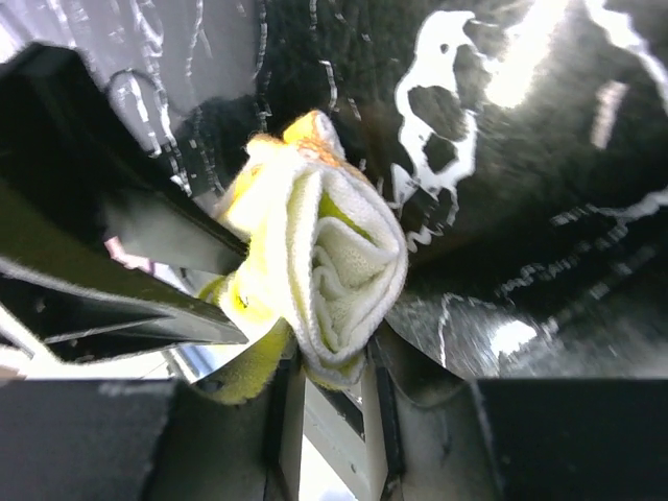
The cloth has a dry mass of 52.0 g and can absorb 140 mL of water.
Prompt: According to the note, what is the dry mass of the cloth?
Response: The dry mass of the cloth is 52.0 g.

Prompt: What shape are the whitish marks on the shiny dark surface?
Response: Irregular blobs and streaks

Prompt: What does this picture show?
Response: A close-up view shows black gripper fingers and a bunched white and yellow cloth against a shiny dark surface with whitish liquid-like streaks.

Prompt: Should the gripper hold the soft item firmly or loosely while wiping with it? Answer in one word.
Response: Firmly

